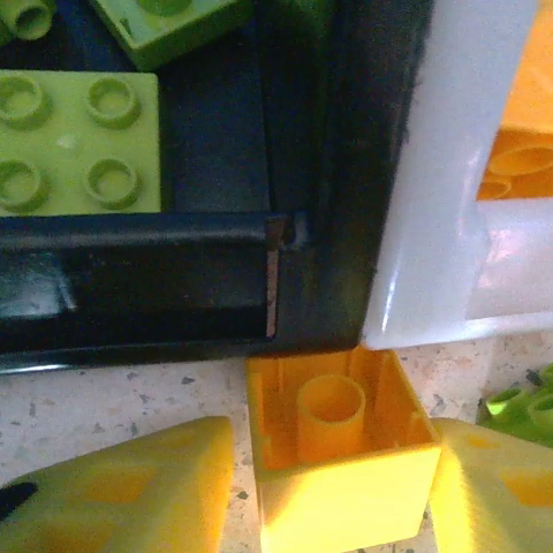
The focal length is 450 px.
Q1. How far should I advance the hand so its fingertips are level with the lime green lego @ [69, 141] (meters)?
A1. 0.018

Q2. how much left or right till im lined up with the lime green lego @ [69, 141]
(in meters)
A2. 0.049 left

